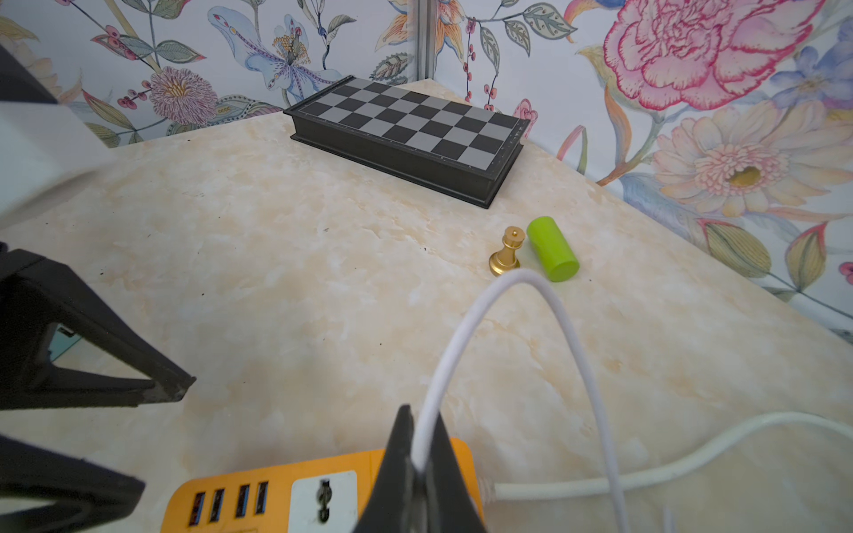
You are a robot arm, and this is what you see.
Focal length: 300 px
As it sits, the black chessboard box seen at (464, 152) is 4 cm tall.
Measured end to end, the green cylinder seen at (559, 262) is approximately 6 cm.
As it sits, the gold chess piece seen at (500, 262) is 5 cm tall.
